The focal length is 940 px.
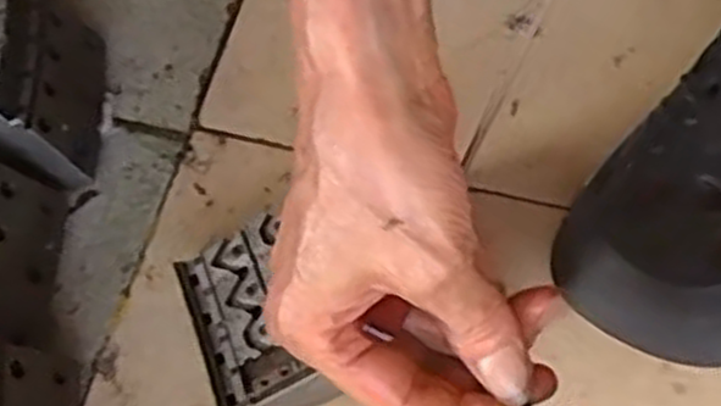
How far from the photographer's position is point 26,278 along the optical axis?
16.78 inches

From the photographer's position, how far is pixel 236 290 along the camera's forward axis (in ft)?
1.38

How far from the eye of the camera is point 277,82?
51.1cm

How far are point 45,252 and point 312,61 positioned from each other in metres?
0.21

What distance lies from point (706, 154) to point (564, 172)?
89 millimetres

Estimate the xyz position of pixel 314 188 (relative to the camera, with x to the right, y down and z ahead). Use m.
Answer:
(-0.014, -0.005, 0.285)

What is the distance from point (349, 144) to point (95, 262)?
227mm

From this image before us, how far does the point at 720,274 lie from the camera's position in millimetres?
391

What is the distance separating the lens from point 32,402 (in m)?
0.39

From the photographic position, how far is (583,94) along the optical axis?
51.0cm

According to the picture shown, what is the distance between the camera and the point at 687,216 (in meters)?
0.40

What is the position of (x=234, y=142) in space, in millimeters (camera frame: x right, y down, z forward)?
(-66, -32, 493)

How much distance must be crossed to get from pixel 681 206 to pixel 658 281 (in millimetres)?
35

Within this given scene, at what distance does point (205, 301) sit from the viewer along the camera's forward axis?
425 mm

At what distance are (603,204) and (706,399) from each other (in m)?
0.10

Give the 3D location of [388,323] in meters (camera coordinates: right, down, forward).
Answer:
(0.009, 0.039, 0.300)

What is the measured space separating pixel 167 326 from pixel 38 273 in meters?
0.06

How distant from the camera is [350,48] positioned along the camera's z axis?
278 mm
